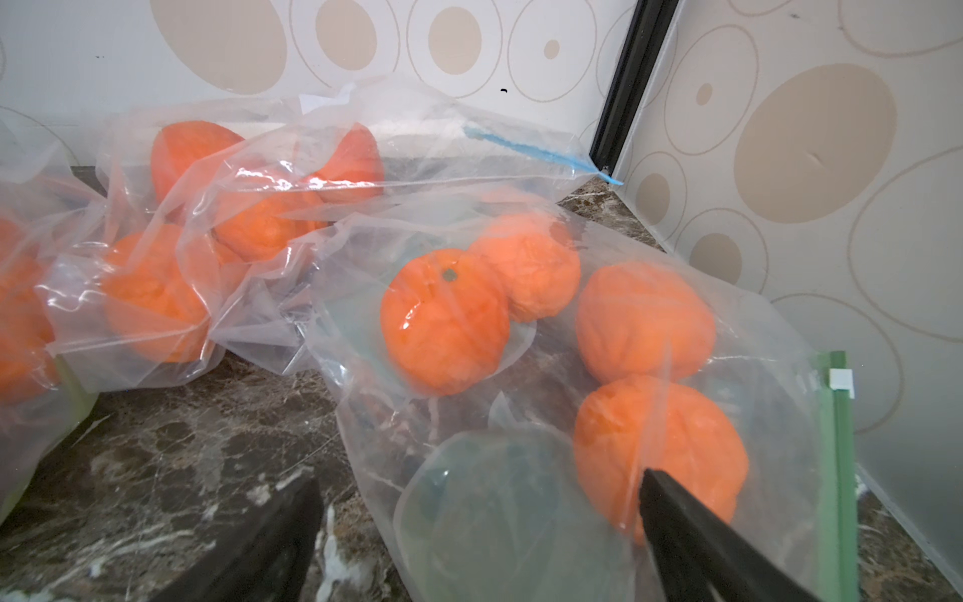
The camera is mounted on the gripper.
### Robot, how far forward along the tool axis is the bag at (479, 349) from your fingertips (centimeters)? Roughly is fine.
7 centimeters or so.

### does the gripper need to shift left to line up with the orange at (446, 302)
yes

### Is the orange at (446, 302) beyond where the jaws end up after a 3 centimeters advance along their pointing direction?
yes

